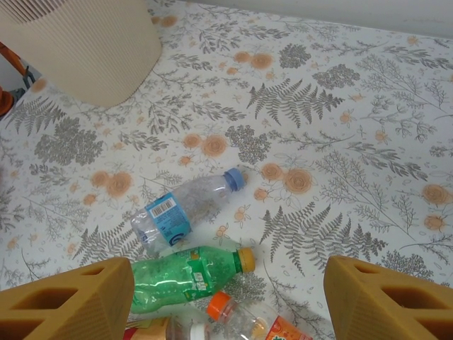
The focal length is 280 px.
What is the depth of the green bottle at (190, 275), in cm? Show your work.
True size ≈ 5.7 cm
Edge pixels: (184, 251), (196, 299)
Size in pixels = √((196 - 184)² + (299 - 251)²) = 49 px
Distance = focal length · true size / size in pixels = 280 · 5.7 / 49 = 32.6 cm
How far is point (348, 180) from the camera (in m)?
0.392
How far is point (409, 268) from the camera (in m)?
0.330
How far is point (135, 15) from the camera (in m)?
0.487
